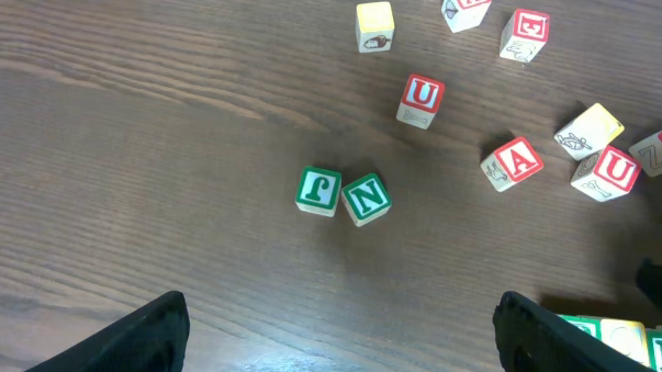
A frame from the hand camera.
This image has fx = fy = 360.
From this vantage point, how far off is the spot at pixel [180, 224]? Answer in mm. 299
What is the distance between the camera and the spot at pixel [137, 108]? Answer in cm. 33.0
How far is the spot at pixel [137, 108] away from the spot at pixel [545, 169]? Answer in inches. 14.5
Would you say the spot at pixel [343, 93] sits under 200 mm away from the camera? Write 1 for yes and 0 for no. 0
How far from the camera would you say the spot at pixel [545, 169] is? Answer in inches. 11.9
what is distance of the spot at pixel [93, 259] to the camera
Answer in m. 0.294
